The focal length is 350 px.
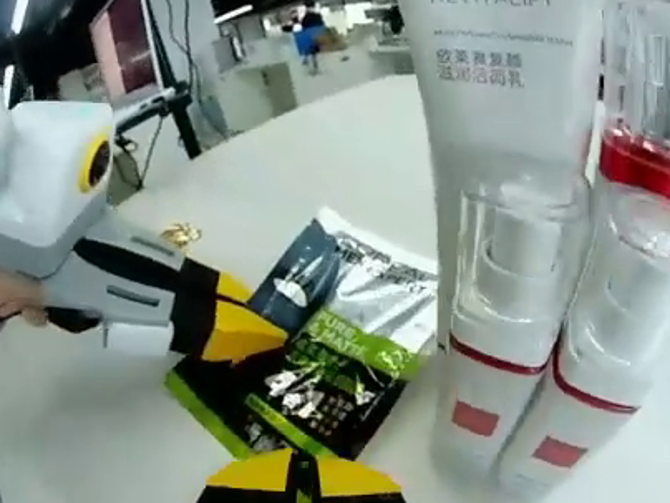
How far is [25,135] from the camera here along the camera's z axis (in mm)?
90

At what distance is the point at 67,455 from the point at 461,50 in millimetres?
273

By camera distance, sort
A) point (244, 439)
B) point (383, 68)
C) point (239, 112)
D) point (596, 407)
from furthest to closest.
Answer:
point (239, 112)
point (383, 68)
point (244, 439)
point (596, 407)

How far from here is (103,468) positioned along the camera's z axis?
5.36 inches

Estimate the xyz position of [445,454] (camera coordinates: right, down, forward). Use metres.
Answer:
(0.046, 0.080, 0.120)

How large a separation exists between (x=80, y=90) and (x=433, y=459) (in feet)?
17.190

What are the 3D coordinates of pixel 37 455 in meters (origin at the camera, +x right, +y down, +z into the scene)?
(-0.198, 0.131, 0.140)

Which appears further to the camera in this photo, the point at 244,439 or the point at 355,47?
the point at 355,47

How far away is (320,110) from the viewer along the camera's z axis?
26.84 inches

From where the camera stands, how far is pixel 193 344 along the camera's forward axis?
0.151m

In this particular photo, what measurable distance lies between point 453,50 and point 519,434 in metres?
0.107

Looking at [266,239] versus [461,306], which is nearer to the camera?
[461,306]

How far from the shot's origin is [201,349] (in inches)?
6.08

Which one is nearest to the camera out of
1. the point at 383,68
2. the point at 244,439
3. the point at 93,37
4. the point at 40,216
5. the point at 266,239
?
the point at 40,216

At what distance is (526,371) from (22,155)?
17.8 cm

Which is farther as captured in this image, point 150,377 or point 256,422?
point 150,377

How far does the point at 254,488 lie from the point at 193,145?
79.4 centimetres

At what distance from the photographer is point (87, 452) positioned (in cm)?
14.5

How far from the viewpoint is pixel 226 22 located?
4078 mm

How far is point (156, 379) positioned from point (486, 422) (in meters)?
0.188

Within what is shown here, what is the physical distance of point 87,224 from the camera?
144 millimetres

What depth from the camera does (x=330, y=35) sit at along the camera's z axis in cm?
249.8

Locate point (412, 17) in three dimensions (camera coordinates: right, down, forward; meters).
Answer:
(0.022, -0.064, 0.079)
